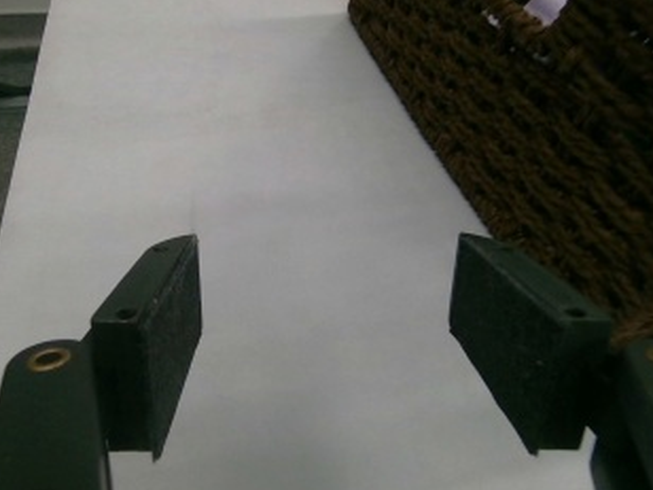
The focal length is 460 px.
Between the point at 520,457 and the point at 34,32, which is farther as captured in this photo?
the point at 34,32

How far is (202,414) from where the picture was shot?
0.457ft

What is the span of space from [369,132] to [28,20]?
1.512m

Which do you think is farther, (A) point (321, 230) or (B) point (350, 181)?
(B) point (350, 181)

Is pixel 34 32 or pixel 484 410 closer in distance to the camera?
pixel 484 410

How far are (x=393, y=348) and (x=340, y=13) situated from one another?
0.241 m

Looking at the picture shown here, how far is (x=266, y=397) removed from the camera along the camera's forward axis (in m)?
0.146

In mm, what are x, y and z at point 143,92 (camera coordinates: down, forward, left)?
(-80, 230, 96)

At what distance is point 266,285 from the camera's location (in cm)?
17.1

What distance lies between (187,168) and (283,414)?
0.116 meters

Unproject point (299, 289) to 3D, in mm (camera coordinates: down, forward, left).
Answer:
(17, 172, 10)

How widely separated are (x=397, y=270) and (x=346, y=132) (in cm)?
8.4

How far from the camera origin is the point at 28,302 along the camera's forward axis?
0.494 ft

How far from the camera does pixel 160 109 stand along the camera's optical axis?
22.3 cm

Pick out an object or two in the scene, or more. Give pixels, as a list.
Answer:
- basket (571,147)

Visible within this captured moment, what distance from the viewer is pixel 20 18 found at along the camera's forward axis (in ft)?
4.137

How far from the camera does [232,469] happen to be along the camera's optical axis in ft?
0.432

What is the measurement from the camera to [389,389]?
15.4 cm
